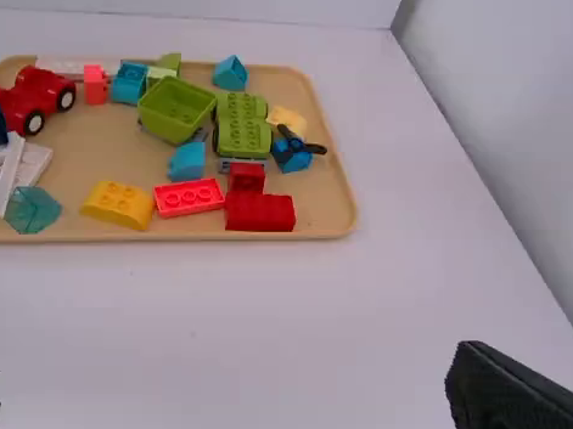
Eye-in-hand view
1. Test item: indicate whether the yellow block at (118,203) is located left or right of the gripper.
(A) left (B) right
A
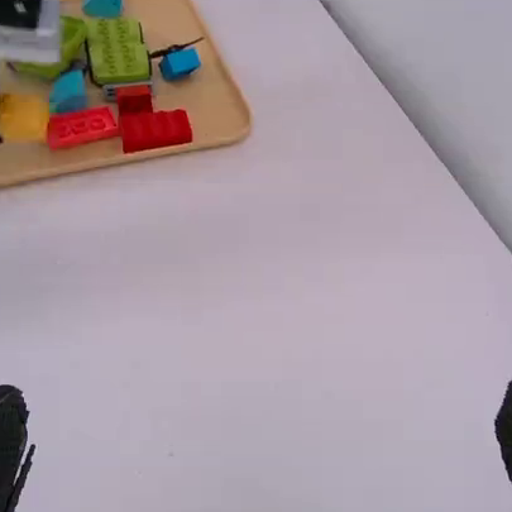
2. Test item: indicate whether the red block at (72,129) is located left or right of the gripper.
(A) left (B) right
A
